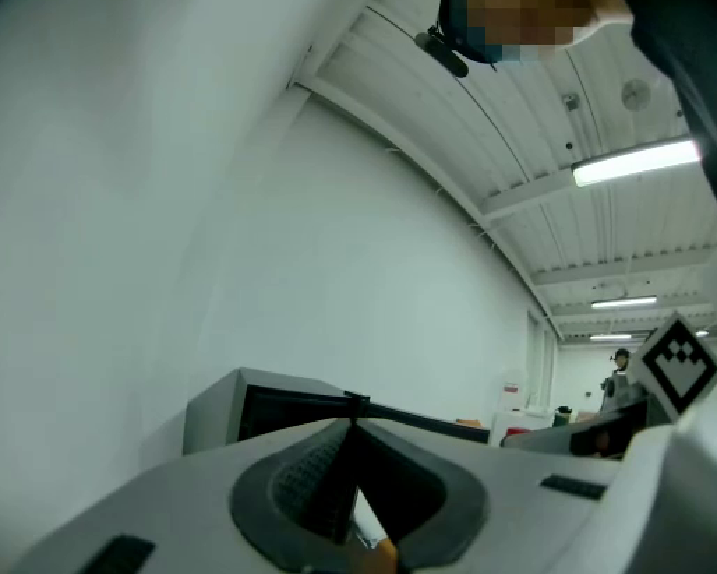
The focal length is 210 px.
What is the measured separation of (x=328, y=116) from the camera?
1.353 m

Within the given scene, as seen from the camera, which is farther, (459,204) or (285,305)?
(459,204)

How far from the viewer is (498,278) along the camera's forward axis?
253.1cm

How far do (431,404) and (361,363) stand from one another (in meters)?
0.732

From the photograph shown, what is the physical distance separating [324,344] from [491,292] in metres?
2.216

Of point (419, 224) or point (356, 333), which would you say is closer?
point (356, 333)

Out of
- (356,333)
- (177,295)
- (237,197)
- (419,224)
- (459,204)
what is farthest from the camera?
(459,204)

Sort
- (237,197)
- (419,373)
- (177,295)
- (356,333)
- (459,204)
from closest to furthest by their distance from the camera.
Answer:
(177,295) → (237,197) → (356,333) → (419,373) → (459,204)

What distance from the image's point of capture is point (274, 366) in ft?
2.667

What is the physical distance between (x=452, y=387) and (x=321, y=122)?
88.67 inches

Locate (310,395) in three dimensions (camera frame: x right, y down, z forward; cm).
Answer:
(-14.2, 32.2, 56.3)

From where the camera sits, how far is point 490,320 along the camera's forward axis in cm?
216.6

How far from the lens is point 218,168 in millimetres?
726

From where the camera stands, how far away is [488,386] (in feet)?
6.412

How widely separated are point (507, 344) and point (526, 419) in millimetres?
989

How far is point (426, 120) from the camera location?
58.85 inches

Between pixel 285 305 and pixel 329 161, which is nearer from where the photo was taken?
pixel 285 305

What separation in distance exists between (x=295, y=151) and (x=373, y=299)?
991 millimetres

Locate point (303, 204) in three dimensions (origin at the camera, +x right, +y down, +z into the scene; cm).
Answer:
(-28.8, -44.3, 107.4)

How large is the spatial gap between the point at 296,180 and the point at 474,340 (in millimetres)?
1999

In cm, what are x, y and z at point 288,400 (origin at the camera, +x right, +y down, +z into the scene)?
(-19.5, 31.3, 51.4)

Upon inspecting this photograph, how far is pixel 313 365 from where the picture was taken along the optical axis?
920 mm

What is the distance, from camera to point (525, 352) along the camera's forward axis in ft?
9.390
